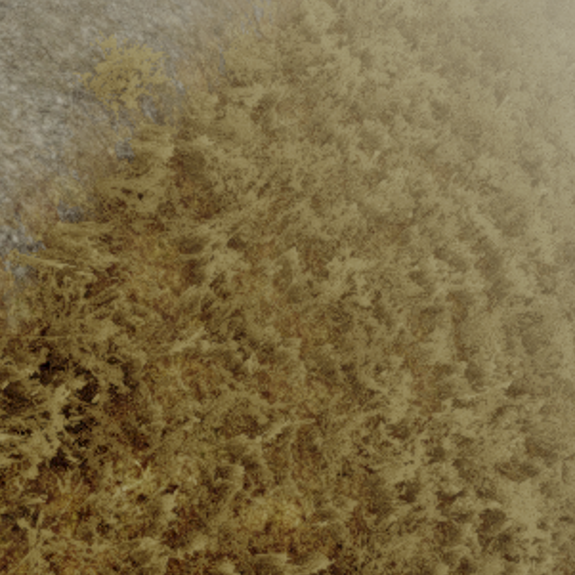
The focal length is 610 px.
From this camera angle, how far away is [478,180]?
766 centimetres

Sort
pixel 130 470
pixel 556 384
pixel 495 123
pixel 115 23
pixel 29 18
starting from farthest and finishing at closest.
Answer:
pixel 495 123 → pixel 556 384 → pixel 115 23 → pixel 29 18 → pixel 130 470

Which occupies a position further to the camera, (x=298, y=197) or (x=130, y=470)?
(x=298, y=197)

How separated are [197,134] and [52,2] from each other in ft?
4.57

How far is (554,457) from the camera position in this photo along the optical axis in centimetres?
616

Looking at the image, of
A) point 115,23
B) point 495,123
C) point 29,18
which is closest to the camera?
point 29,18

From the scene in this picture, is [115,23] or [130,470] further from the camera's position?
[115,23]

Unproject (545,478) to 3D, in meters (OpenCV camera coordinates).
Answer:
(2.50, 1.85, 5.64)

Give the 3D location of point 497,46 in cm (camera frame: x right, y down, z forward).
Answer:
(319, -367, 874)

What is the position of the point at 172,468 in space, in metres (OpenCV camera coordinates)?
(-0.76, 1.26, 4.53)

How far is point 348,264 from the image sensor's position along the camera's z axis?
5.25 metres

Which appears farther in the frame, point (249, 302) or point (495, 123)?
point (495, 123)

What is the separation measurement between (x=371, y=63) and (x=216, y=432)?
4710mm

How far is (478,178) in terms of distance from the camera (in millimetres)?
7269

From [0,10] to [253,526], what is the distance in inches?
161

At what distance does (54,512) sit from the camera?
4.12 meters

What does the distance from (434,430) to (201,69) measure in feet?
12.8

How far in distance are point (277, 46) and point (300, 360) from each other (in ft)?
11.5

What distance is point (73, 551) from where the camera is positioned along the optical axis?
4084 mm

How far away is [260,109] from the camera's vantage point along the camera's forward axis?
609cm

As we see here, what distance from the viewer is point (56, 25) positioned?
4.83 m

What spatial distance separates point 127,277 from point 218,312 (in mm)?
715

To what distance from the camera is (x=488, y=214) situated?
735cm
